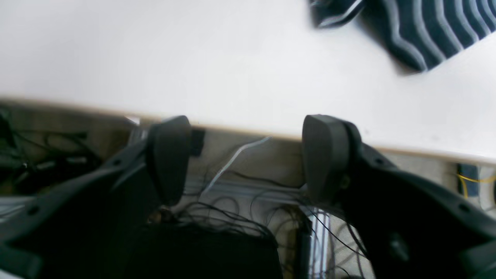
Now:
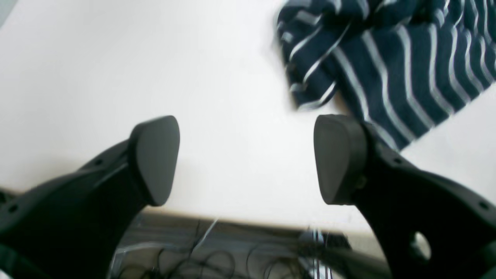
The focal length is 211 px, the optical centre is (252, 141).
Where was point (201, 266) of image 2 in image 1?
[208, 208]
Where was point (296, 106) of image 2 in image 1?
[317, 21]
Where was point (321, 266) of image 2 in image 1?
[320, 213]
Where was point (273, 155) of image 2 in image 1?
[289, 75]
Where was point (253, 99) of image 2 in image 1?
[271, 14]
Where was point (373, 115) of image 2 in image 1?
[403, 33]
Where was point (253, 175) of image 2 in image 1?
[268, 93]
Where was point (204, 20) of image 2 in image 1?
out of view
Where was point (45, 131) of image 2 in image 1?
[55, 45]
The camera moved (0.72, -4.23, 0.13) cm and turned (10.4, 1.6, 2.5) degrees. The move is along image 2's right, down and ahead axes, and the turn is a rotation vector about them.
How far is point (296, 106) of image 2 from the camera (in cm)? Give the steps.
In image 1: (317, 21)
Lens distortion: small
Without the rotation = (317, 21) rotated by (-10.4, -1.6, -2.5) degrees = (302, 66)
Disparity in y = 66 - 106 = -40 px
Pixels from centre = 66 - 141 = -75 px
Depth = (focal length * move down - pixels from centre * move ahead) / disparity = (211 * (-4.23) - (-75) * 0.13) / (-40) = (-892.53 - (-9.75)) / (-40) = -882.78 / (-40) = 22.1 cm
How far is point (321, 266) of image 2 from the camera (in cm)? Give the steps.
In image 1: (320, 213)
Lens distortion: small
Without the rotation = (320, 213) rotated by (-10.4, -1.6, -2.5) degrees = (323, 255)
Disparity in y = 255 - 266 = -11 px
Pixels from centre = 255 - 141 = 114 px
Depth = (focal length * move down - pixels from centre * move ahead) / disparity = (211 * (-4.23) - 114 * 0.13) / (-11) = (-892.53 - 14.82) / (-11) = -907.35 / (-11) = 82.5 cm
